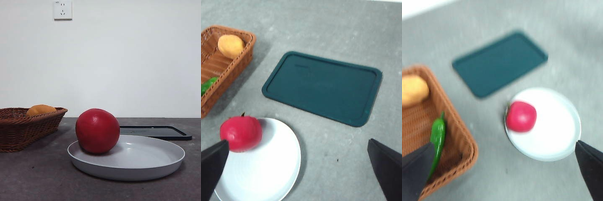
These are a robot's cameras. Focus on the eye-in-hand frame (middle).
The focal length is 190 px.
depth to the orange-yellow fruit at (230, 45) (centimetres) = 50.3
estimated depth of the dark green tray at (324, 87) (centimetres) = 45.7
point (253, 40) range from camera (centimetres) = 50.6
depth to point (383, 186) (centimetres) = 10.6
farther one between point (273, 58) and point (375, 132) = point (273, 58)
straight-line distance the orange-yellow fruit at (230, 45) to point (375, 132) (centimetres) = 41.5
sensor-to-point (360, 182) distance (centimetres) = 34.2
